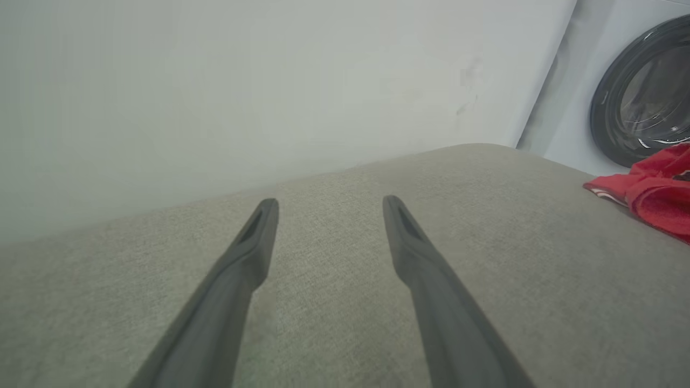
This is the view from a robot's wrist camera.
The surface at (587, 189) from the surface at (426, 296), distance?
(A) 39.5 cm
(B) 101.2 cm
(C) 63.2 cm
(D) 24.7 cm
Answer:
A
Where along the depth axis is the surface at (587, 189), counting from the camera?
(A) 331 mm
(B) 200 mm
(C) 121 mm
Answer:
A
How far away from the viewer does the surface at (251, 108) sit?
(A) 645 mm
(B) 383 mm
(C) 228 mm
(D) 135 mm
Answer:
B
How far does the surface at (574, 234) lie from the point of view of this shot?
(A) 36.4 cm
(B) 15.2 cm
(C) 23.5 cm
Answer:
C
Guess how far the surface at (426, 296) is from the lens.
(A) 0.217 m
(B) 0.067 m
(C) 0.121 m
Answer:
B
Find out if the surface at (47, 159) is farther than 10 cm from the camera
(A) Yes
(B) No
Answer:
A
